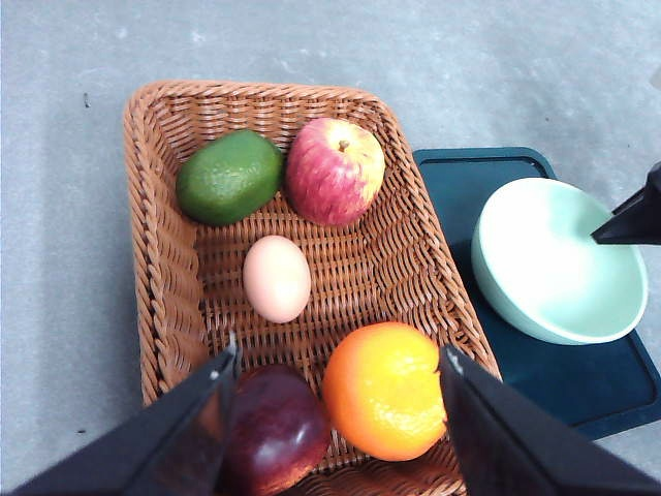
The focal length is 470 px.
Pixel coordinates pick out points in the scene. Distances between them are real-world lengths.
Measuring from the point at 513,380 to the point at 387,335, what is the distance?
0.145 metres

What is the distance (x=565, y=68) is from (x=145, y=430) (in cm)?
66.7

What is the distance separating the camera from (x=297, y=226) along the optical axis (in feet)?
1.191

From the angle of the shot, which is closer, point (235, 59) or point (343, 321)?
point (343, 321)

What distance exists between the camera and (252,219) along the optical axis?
0.355 m

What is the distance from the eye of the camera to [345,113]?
379 millimetres

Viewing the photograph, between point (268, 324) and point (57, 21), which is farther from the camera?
point (57, 21)

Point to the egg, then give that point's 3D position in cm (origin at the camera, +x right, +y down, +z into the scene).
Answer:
(277, 279), at (-4.2, 2.0, 29.5)

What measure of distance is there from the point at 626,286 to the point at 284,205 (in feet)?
0.916

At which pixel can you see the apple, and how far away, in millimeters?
(336, 171), 313 millimeters

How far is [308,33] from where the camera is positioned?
502 mm

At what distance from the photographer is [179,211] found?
319 mm

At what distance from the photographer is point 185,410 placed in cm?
9.2

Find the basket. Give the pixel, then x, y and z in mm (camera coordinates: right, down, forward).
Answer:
[161,259], at (-103, 7, 267)

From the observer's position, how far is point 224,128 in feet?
1.171

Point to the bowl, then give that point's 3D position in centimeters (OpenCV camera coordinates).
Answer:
(557, 259), at (18.8, 1.1, 41.5)

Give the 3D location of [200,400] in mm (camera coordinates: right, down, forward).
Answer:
(-29, 31, 97)

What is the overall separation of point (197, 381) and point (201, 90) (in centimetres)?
27.8

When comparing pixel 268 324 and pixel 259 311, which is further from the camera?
pixel 268 324

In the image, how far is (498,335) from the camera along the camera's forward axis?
0.381m

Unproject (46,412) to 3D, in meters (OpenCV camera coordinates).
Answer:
(-0.170, 0.095, 0.270)
